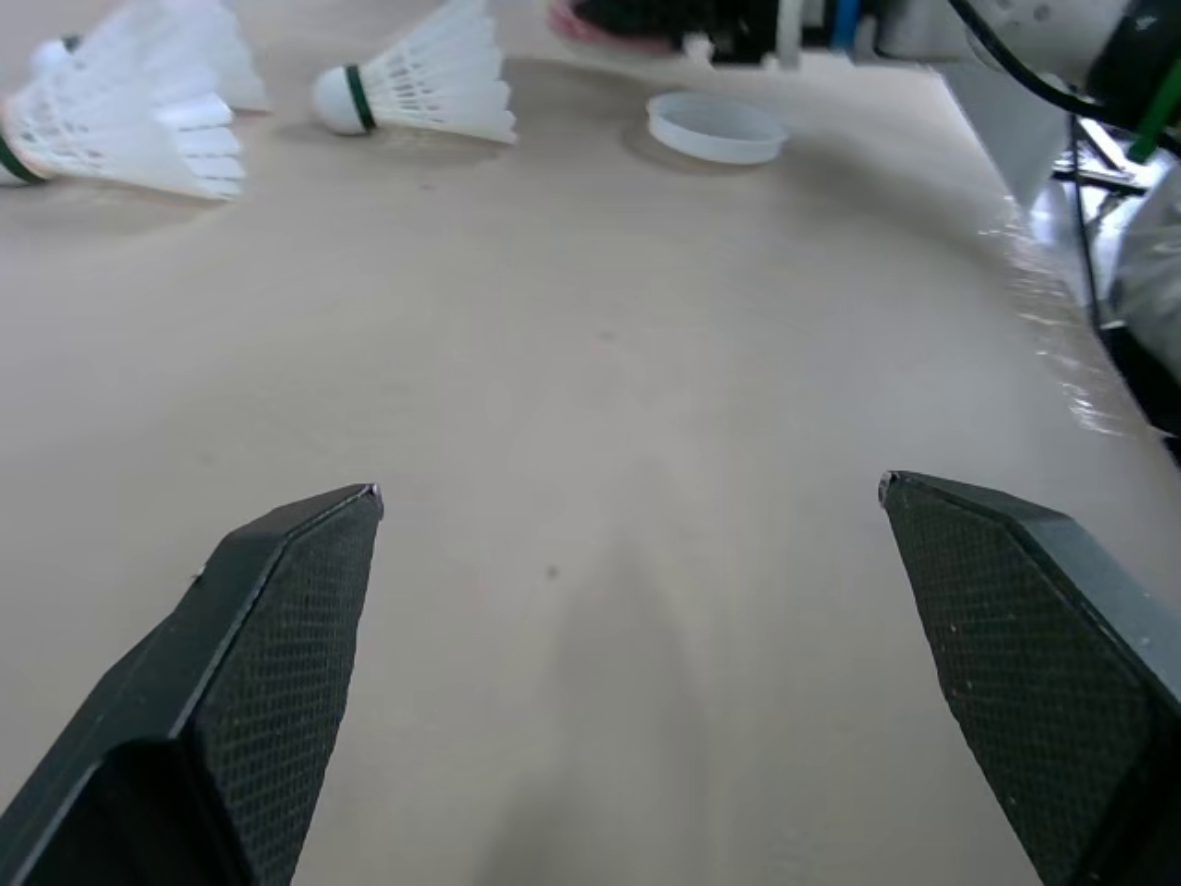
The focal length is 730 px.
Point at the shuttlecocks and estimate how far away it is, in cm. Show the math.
Location: (425, 89)
Opposite edges: (325, 71), (502, 71)
Size in the image = 502 − 325 = 177 px
Actual size ≈ 7.1 cm
Depth = focal length × actual size / size in the image = 730 × 7.1 / 177 = 29.3 cm
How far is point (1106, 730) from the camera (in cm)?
6.0
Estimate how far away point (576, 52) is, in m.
0.435
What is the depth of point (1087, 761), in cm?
6.2
